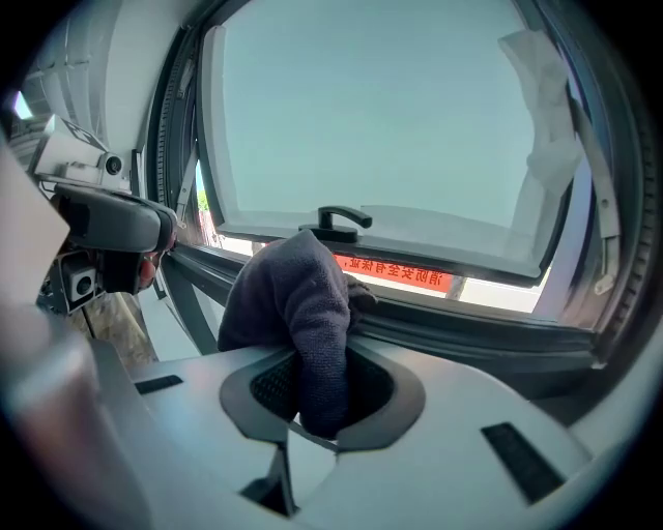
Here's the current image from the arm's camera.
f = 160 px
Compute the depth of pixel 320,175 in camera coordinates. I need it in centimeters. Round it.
approx. 28 cm
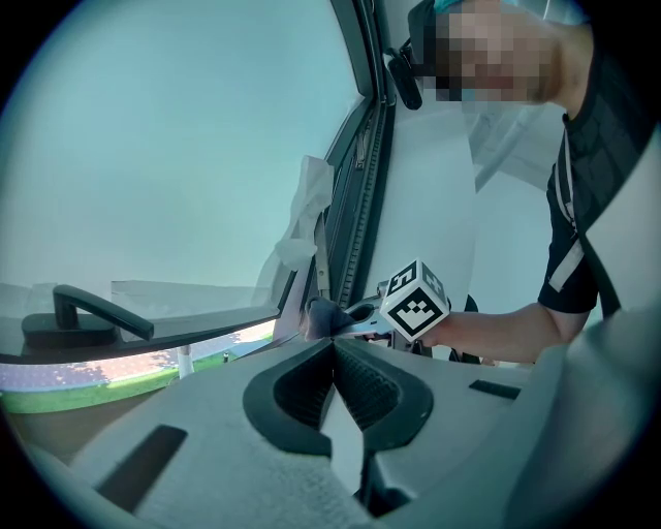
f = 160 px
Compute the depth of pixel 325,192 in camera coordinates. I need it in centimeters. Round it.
approx. 34 cm
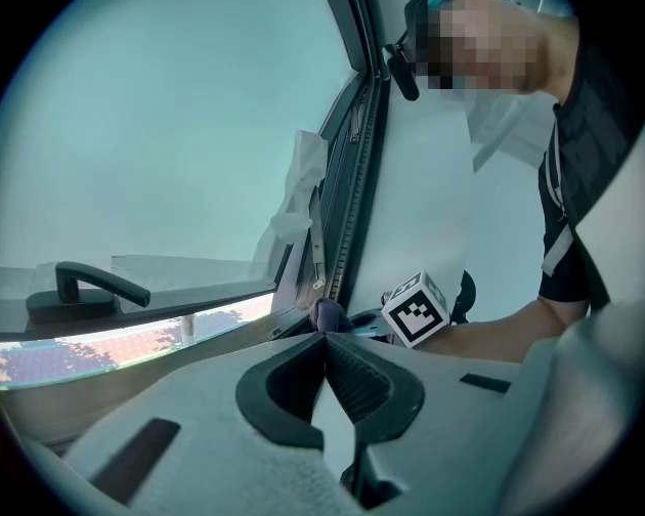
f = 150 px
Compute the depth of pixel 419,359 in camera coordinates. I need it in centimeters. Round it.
approx. 6 cm
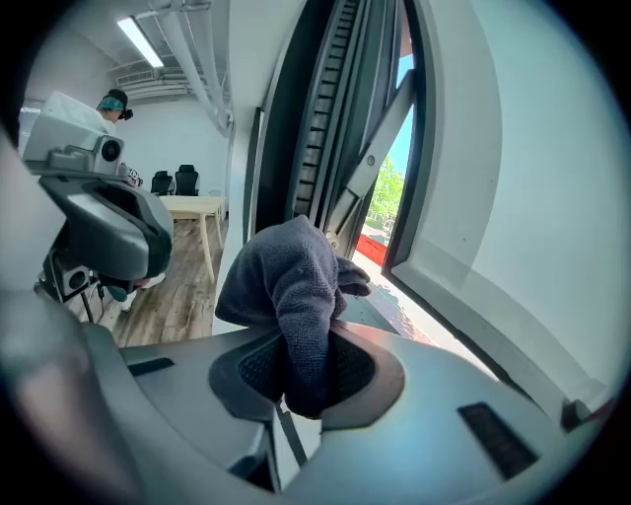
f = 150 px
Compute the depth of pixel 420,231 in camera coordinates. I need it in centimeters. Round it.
approx. 19 cm
